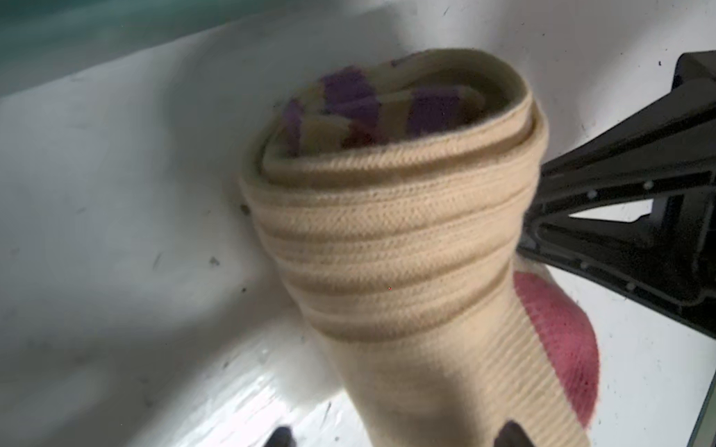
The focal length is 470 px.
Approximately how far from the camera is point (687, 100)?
13.7 cm

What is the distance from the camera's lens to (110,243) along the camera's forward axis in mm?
103

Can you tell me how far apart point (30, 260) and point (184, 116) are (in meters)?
0.040

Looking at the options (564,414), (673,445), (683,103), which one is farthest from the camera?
(673,445)

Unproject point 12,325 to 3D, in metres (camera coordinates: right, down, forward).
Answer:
(-0.064, 0.017, 0.095)

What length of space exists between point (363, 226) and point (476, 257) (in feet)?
0.085

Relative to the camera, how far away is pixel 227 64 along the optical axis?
0.114 metres

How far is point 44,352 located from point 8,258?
0.061 ft

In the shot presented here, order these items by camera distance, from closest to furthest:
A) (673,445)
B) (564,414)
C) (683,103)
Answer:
1. (564,414)
2. (683,103)
3. (673,445)

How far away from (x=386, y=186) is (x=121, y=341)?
0.066 meters

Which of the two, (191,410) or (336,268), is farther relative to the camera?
(191,410)

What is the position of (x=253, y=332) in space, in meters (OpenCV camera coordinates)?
(-0.026, 0.026, 0.125)

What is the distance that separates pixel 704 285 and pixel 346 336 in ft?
0.356

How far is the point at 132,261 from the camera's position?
106 millimetres

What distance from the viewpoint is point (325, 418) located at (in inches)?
5.50

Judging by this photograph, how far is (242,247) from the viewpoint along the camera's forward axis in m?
0.121

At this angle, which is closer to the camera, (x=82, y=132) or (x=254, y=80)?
(x=82, y=132)

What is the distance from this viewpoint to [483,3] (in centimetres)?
16.9

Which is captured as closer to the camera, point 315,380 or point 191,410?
point 191,410

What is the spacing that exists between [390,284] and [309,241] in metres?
0.018

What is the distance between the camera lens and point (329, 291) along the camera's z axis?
9.8 cm

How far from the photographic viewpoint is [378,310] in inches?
3.83

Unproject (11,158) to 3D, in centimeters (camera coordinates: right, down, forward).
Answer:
(-6.4, -1.2, 9.2)
